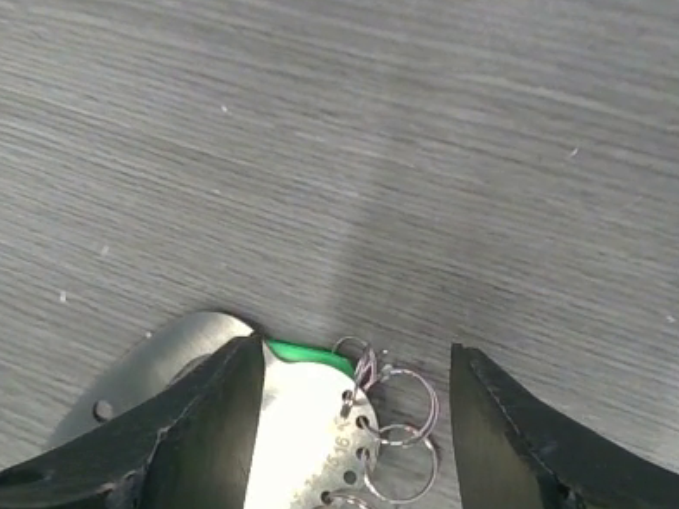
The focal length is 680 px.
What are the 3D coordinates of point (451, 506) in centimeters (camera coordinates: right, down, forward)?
(3.4, 7.6, 19.9)

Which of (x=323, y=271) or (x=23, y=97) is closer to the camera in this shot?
(x=323, y=271)

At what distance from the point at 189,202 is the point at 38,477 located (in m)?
0.150

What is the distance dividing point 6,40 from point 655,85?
20.8 centimetres

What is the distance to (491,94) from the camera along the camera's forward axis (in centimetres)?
19.3

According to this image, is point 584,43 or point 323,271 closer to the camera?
point 584,43

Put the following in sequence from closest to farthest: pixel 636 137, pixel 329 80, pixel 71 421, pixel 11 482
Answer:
pixel 11 482 → pixel 636 137 → pixel 329 80 → pixel 71 421

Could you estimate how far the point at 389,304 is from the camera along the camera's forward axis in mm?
203

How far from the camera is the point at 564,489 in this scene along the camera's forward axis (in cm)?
6.9

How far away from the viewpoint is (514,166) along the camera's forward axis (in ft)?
0.630

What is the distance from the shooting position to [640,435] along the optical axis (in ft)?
0.606

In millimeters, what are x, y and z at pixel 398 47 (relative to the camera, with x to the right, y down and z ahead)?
(17, -61, 200)

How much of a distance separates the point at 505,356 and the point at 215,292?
9.3 centimetres

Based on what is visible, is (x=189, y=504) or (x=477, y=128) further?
(x=477, y=128)

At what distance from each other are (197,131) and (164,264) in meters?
0.044

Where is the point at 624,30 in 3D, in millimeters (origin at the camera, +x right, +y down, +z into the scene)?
(78, -61, 184)

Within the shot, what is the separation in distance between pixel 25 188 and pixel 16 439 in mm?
88

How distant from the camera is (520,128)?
0.191 metres

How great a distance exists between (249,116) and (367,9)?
0.048 meters

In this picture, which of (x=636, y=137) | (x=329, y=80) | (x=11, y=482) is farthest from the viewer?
(x=329, y=80)

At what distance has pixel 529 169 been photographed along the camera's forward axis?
191 millimetres

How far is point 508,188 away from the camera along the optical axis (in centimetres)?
19.3

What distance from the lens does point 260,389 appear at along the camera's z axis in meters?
0.152
